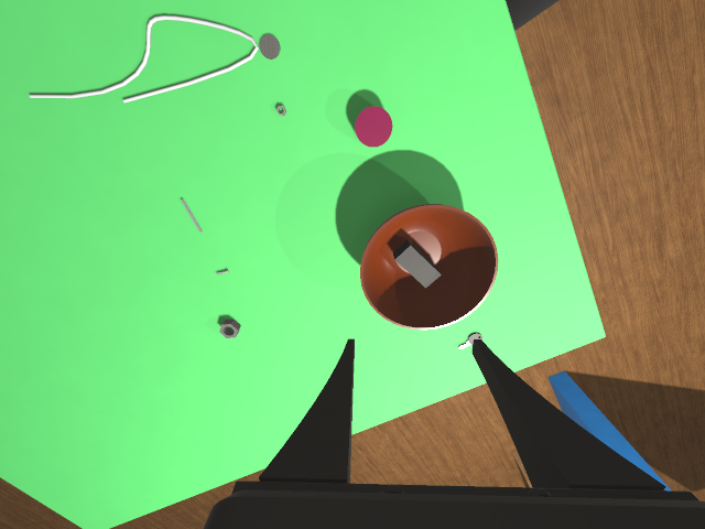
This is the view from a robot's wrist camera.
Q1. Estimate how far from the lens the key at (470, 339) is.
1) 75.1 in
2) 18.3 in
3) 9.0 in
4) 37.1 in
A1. 2

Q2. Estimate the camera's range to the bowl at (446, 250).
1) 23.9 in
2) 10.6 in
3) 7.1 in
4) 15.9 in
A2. 4

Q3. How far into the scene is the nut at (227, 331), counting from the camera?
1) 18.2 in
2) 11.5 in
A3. 1

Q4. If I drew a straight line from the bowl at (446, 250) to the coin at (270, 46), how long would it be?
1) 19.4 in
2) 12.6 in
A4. 2

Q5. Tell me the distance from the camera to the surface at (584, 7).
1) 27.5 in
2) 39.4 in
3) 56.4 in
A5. 2

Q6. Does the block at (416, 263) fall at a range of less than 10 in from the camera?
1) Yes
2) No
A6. 2

